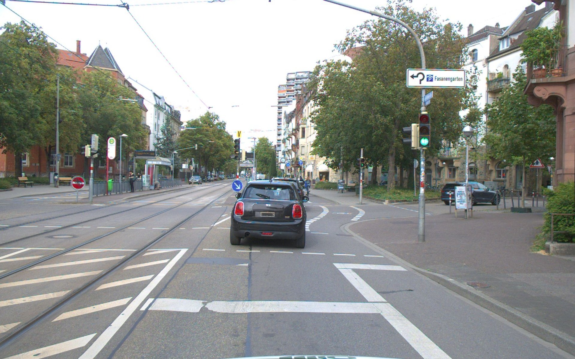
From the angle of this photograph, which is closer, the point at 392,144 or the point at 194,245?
the point at 194,245

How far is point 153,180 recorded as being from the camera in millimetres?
43980

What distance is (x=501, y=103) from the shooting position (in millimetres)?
23332

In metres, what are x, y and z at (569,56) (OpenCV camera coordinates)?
(9.10, -3.78, 15.87)

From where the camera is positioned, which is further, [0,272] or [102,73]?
[102,73]

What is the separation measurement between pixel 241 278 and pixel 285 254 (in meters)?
2.43

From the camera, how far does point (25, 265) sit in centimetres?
806

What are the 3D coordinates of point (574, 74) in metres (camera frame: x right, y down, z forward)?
(9.04, -3.13, 15.47)

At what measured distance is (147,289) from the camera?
644 centimetres

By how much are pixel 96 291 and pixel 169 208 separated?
1640 cm

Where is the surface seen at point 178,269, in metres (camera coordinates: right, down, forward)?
(-1.83, 1.43, 7.79)

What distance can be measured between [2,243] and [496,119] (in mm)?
21291

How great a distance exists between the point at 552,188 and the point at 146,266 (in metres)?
9.14

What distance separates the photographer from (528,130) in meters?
21.8

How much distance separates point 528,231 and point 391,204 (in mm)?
15022

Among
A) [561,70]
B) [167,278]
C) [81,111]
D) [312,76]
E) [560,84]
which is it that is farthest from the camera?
[81,111]

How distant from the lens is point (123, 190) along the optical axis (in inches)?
1400

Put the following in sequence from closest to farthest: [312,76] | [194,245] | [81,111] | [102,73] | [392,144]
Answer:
1. [194,245]
2. [392,144]
3. [312,76]
4. [81,111]
5. [102,73]

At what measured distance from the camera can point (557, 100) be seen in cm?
1750

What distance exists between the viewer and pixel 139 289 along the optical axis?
6412mm

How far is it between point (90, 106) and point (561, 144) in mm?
55728

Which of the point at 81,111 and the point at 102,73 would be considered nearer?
the point at 81,111

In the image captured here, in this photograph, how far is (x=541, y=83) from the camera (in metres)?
16.1
